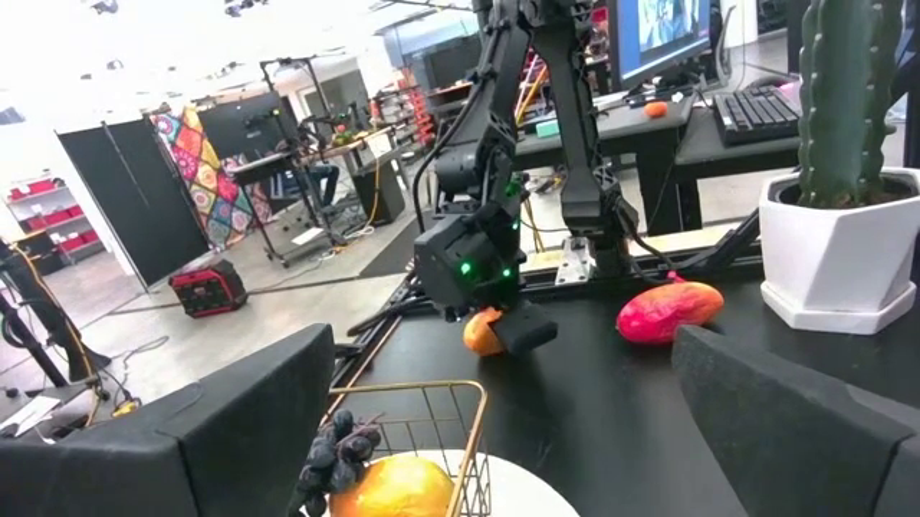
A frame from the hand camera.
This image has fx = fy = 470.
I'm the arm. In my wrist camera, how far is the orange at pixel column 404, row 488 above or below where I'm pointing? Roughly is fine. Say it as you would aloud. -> Down by twenty-three centimetres
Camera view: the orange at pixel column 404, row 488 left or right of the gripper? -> Left
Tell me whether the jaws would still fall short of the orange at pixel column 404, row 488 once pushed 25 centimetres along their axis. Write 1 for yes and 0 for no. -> 0
